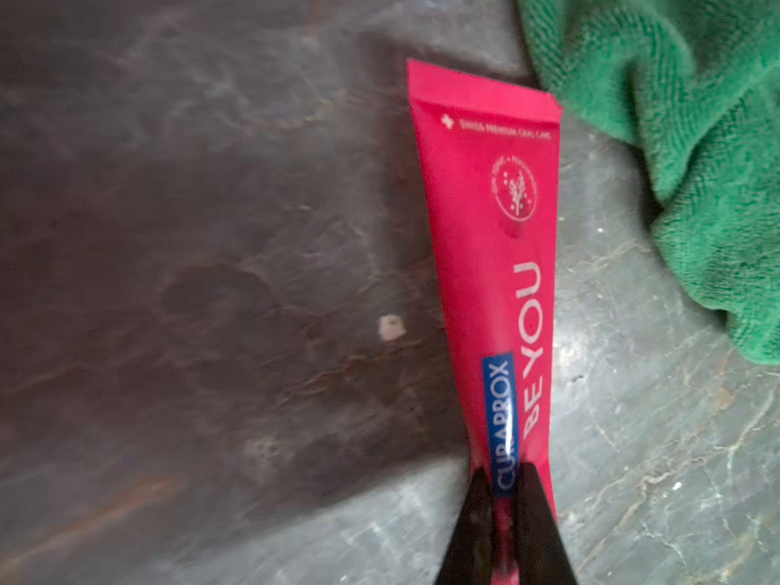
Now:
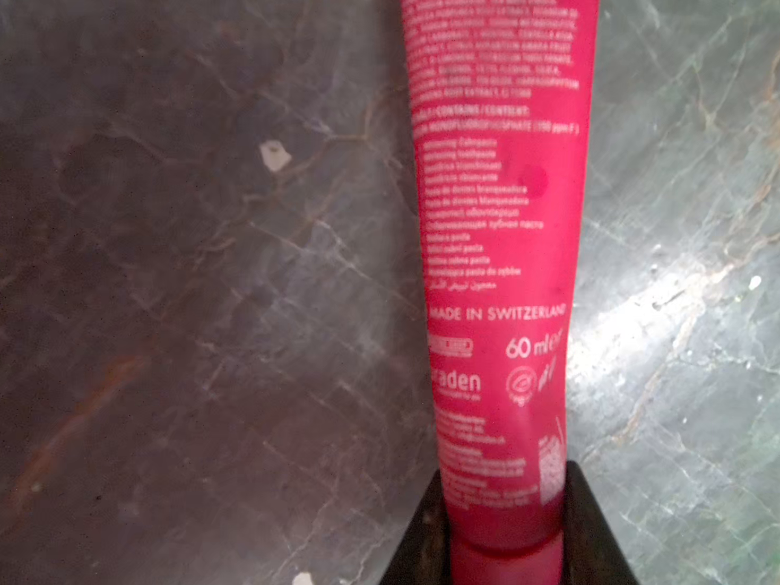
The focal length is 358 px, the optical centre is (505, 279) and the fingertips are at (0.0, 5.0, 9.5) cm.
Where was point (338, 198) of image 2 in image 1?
[431, 374]
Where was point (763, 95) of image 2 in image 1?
[717, 371]
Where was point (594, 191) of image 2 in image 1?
[608, 409]
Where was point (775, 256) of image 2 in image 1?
[692, 471]
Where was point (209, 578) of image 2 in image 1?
out of view
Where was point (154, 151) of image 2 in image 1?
[279, 295]
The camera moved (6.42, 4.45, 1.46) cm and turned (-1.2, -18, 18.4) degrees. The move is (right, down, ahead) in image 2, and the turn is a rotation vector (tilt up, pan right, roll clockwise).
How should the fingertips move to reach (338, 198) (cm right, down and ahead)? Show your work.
Same point in image 1: (431, 374)
Lens distortion: small
Without the rotation = (431, 374) rotated by (1.2, 18, -18.4) degrees = (575, 366)
Disparity in x = 575 − 338 = 237 px
Pixels from centre = 575 − 505 = 70 px
Depth = (focal length × move right − pixels from centre × move ahead) ÷ disparity = (358 × 6.42 − 70 × 1.46) ÷ 237 = (2298.36 − 102.2) ÷ 237 = 2196.16 ÷ 237 = 9.3 cm
Right of the camera = (x − centre x) × depth ÷ focal length = (338 − 505) × 9.3 ÷ 358 = -4.3 cm
Down from the camera = (y − centre y) × depth ÷ focal length = (198 − 279) × 9.3 ÷ 358 = -2.1 cm
From the fingertips = (right, down, depth) − fingertips = (-4.3, -2.1, 9.3) − (0.0, 5.0, 9.5) = (-4.3, -7.1, -0.2) cm
If I closed now, would that point be between the fingertips? no
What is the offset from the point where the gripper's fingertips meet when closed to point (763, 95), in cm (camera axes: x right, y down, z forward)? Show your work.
Same point in image 1: (717, 371)
Lens distortion: small, but non-square pixels can throw off triangulation
Depth ≈ 9.9 cm
Right of the camera ≈ 7.2 cm
Down from the camera ≈ -4.8 cm
From the fingertips = (right, down, depth) − fingertips = (7.2, -4.8, 9.9) − (0.0, 5.0, 9.5) = (7.2, -9.8, 0.4) cm
If I closed now, would that point be between the fingertips? no
